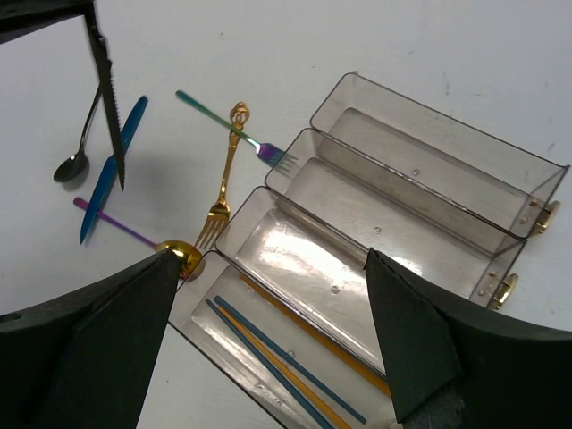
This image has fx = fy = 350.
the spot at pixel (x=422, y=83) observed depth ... 17in
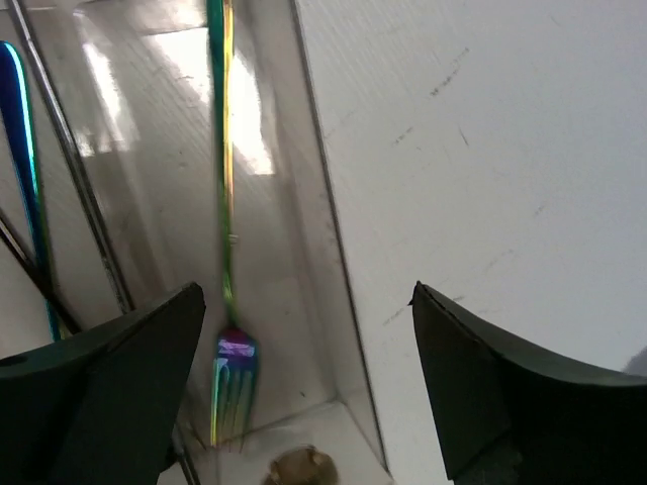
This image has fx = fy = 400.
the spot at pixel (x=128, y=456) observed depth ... 4in
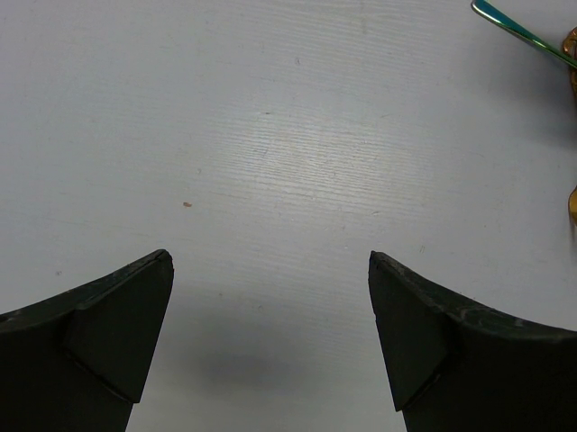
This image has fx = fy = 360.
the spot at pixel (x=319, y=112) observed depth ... 12in
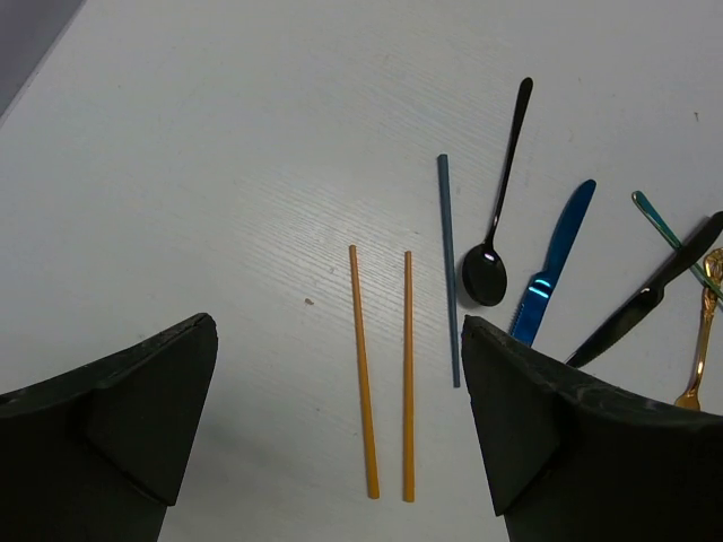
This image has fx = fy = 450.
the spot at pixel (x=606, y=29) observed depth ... 16in
